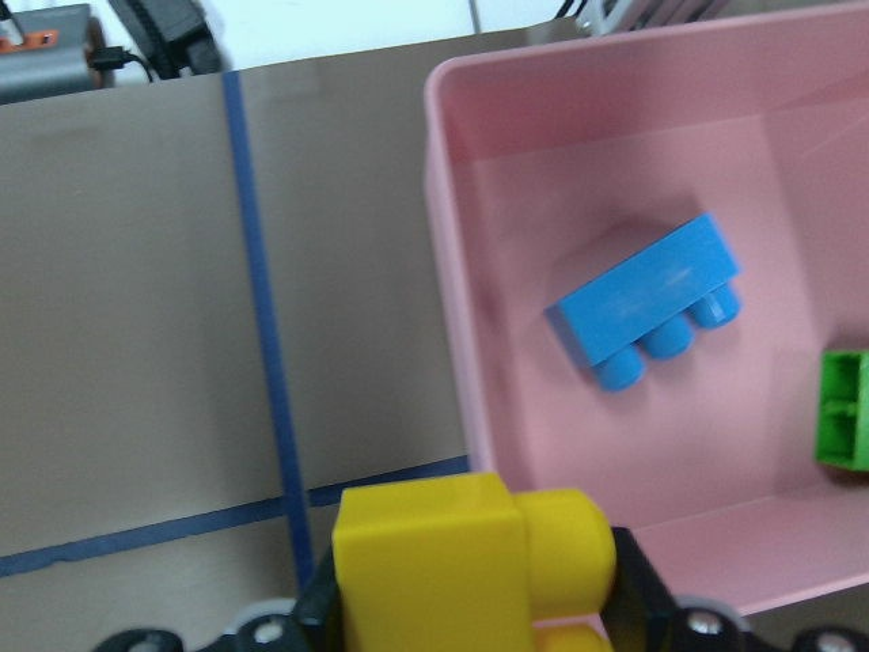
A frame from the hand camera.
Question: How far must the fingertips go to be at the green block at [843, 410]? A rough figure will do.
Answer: About 28 cm.

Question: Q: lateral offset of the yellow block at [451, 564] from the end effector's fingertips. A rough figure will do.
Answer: Left: 1 cm.

